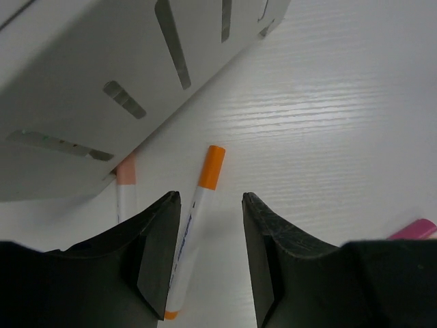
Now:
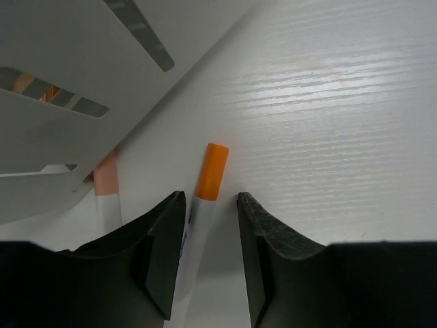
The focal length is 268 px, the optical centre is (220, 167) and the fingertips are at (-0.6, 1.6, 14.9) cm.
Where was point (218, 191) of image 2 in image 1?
[217, 182]
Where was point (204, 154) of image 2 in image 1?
[206, 153]
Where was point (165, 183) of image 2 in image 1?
[174, 176]
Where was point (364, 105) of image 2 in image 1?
[326, 121]
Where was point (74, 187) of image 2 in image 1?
[103, 176]
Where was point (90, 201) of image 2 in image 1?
[111, 190]
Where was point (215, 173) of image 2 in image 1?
[215, 167]
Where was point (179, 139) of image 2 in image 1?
[186, 141]
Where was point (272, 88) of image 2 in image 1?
[258, 106]
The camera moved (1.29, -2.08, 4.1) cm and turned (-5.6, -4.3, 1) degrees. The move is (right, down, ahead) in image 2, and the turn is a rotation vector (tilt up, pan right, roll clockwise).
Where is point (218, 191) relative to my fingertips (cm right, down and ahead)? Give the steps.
Same point in image 1: (217, 182)
Lens distortion: small
Corrected for the turn = (217, 182) rotated by (5.6, 4.3, -1) degrees = (237, 156)
Shift in y = 156 − 191 = -35 px
Pixels from centre = 156 − 167 = -11 px
Depth = (focal length × move down − pixels from centre × move ahead) / shift = (268 × (-2.08) − (-11) × 4.1) / (-35) = (-557.44 − (-45.1)) / (-35) = -512.34 / (-35) = 14.6 cm
Right of the camera = (x − centre x) × depth / focal length = (218 − 220) × 14.6 / 268 = -0.1 cm
Down from the camera = (y − centre y) × depth / focal length = (191 − 167) × 14.6 / 268 = 1.3 cm
From the fingertips = (right, down, depth) − fingertips = (-0.1, 1.3, 14.6) − (-0.6, 1.6, 14.9) = (0.5, -0.3, -0.3) cm
Between the fingers? yes
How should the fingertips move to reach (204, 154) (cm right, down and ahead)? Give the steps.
Same point in image 1: (206, 153)
Lens distortion: small
Corrected for the turn = (206, 153) rotated by (5.6, 4.3, -1) degrees = (226, 127)
Shift in y = 127 − 154 = -27 px
Pixels from centre = 127 − 167 = -40 px
Depth = (focal length × move down − pixels from centre × move ahead) / shift = (268 × (-2.08) − (-40) × 4.1) / (-27) = (-557.44 − (-164)) / (-27) = -393.44 / (-27) = 14.6 cm
Right of the camera = (x − centre x) × depth / focal length = (204 − 220) × 14.6 / 268 = -0.9 cm
Down from the camera = (y − centre y) × depth / focal length = (154 − 167) × 14.6 / 268 = -0.7 cm
From the fingertips = (right, down, depth) − fingertips = (-0.9, -0.7, 14.6) − (-0.6, 1.6, 14.9) = (-0.3, -2.3, -0.3) cm
Between the fingers? no
